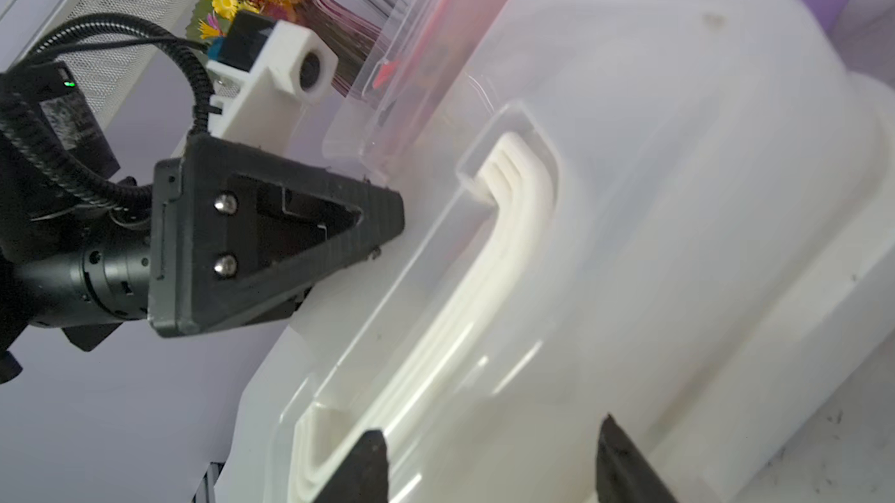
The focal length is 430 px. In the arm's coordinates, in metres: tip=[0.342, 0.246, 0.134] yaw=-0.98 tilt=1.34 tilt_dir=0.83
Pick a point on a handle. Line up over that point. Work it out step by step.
Handle: at (472, 301)
Where the gripper would land: (590, 487)
Offset right in the picture ~ 0.007 m (measured in the arm's xy plane; from this camera angle, the point appears left of the landing spot)
Offset up in the picture ~ 0.028 m
Picture right, in the arm's axes = (cos(yaw), sin(yaw)) = (cos(-0.98), sin(-0.98)) = (0.557, -0.830)
Picture up, in the arm's axes = (-sin(yaw), cos(yaw)) = (0.830, 0.557)
Move = offset right * picture right + offset up * picture up = 0.007 * (0.557, -0.830) + 0.028 * (0.830, 0.557) = (0.027, 0.010) m
New position = tip + move = (0.342, 0.246) + (0.027, 0.010) = (0.369, 0.256) m
Length of the move = sqrt(0.027**2 + 0.010**2) = 0.029 m
Lined up to begin with (within 0.02 m)? 0.029 >= 0.02, so no
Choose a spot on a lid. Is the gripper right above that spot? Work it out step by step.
Lid: at (644, 163)
Where the gripper would land: (590, 487)
Offset right in the picture ~ 0.053 m
Offset up in the picture ~ 0.044 m
Picture right, in the arm's axes = (cos(yaw), sin(yaw)) = (cos(-0.98), sin(-0.98)) = (0.557, -0.830)
Picture up, in the arm's axes = (-sin(yaw), cos(yaw)) = (0.830, 0.557)
Move = offset right * picture right + offset up * picture up = 0.053 * (0.557, -0.830) + 0.044 * (0.830, 0.557) = (0.066, -0.019) m
New position = tip + move = (0.342, 0.246) + (0.066, -0.019) = (0.408, 0.227) m
Length of the move = sqrt(0.066**2 + (-0.019)**2) = 0.069 m
Lined up (within 0.02 m)? 0.069 >= 0.02, so no
